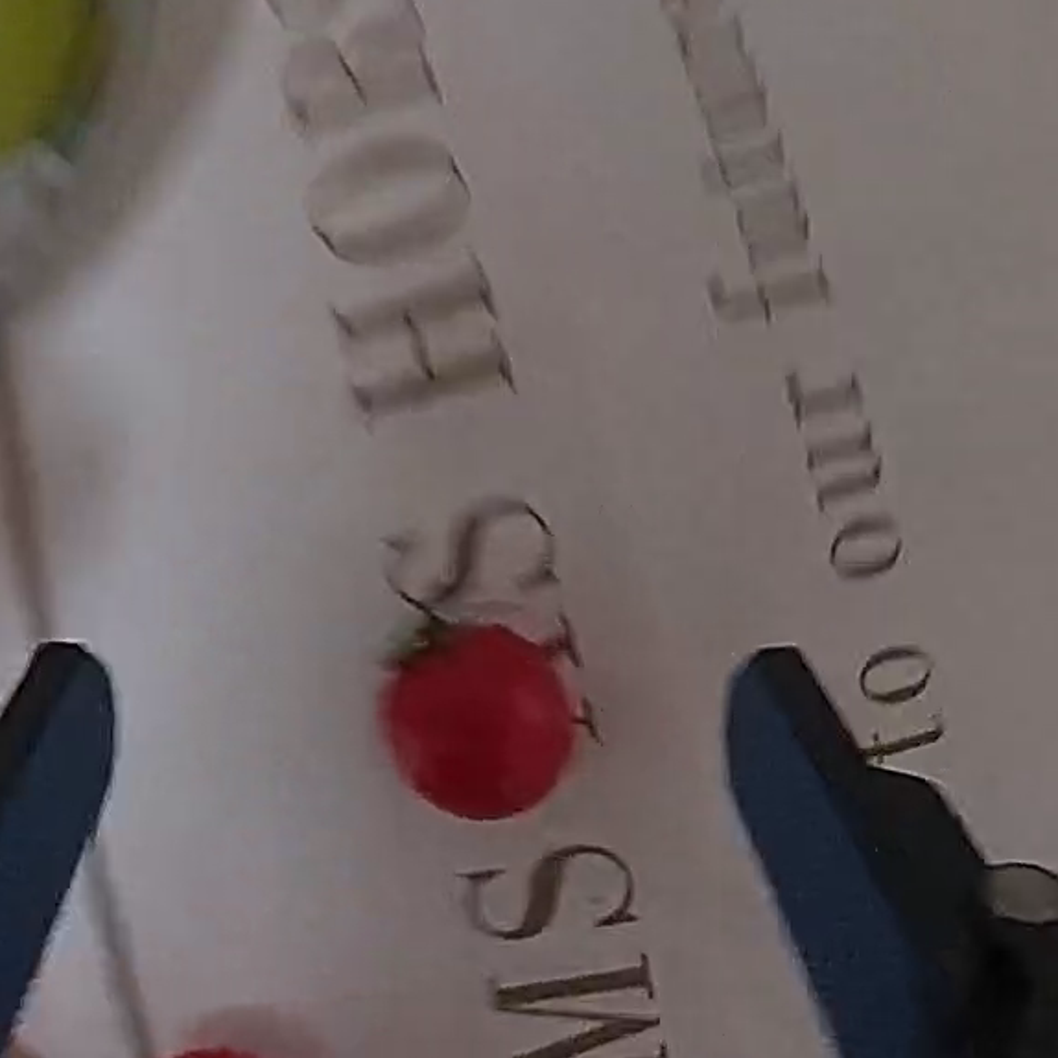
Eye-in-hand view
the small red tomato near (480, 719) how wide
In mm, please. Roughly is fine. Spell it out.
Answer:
twenty-nine millimetres
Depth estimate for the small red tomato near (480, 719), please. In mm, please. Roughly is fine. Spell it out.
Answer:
one hundred sixty-four millimetres
